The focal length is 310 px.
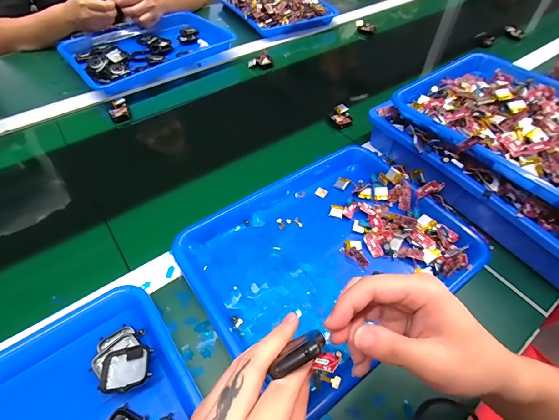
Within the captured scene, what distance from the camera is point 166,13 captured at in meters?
0.778

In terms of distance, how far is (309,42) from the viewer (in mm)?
831

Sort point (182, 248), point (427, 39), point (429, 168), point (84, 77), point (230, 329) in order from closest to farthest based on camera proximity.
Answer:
1. point (230, 329)
2. point (182, 248)
3. point (429, 168)
4. point (84, 77)
5. point (427, 39)

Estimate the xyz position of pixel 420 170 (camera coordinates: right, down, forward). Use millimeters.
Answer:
(212, -59, 467)

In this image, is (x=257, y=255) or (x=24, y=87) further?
(x=24, y=87)

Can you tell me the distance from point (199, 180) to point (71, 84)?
0.421 m

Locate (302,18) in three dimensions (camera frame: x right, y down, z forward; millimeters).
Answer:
(57, -480, 779)

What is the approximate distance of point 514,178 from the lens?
1.198 ft

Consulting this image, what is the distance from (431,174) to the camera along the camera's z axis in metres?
0.453

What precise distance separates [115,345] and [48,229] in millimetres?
751

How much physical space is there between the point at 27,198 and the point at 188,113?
0.490 metres

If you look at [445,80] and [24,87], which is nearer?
[445,80]

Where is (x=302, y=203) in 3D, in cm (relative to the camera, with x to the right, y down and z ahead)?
(3.4, -0.9, 45.0)

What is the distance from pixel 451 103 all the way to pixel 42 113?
69.6 cm

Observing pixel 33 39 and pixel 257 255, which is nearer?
pixel 257 255

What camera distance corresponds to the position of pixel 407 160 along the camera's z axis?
0.483 metres

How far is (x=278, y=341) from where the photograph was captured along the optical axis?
0.208 m

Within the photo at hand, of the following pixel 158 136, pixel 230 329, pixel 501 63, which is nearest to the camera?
pixel 230 329

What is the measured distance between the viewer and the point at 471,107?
0.450 meters

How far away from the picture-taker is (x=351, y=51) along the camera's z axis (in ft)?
3.975

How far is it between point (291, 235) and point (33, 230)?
0.820m

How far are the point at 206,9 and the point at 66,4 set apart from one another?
0.403 meters

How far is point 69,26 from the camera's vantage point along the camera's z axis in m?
0.672
